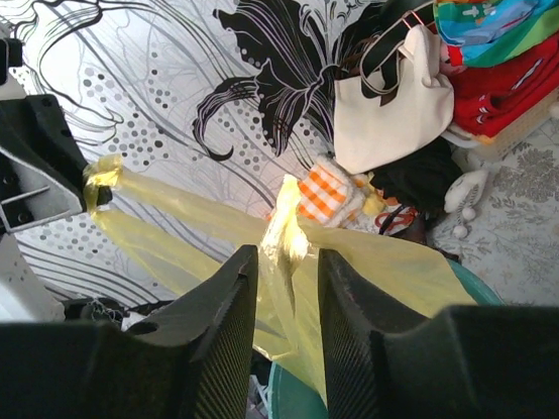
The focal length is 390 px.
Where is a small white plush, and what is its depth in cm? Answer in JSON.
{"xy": [464, 192], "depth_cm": 68.0}
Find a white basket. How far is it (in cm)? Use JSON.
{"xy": [493, 150], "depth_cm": 66.1}
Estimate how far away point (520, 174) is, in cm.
66.9
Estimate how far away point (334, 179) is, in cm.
84.6
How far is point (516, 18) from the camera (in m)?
0.628
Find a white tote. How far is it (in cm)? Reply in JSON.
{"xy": [375, 135], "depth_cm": 79.6}
